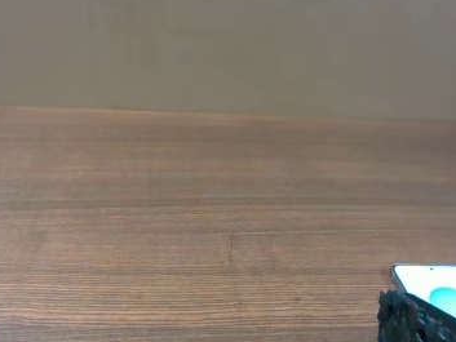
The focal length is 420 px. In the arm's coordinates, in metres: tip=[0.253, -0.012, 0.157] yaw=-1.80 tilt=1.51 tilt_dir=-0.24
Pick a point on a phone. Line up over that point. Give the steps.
Phone: at (443, 284)
Spot straight below the gripper: below the picture
Offset right in the picture ≈ 0.219 m
Offset up in the picture ≈ 0.183 m
Picture right, in the arm's axes = (cos(yaw), sin(yaw)) = (cos(-1.80), sin(-1.80)) = (-0.227, -0.974)
Picture up, in the arm's axes = (-sin(yaw), cos(yaw)) = (0.974, -0.227)
Move = offset right × picture right + offset up × picture up = 0.219 × (-0.227, -0.974) + 0.183 × (0.974, -0.227) = (0.129, -0.255) m
Target = tip + move = (0.253, -0.012) + (0.129, -0.255) = (0.382, -0.267) m
Distance to move = √(0.129² + (-0.255)²) = 0.286 m
Already lined up (within 0.02 m)? 0.286 ≥ 0.02, so no
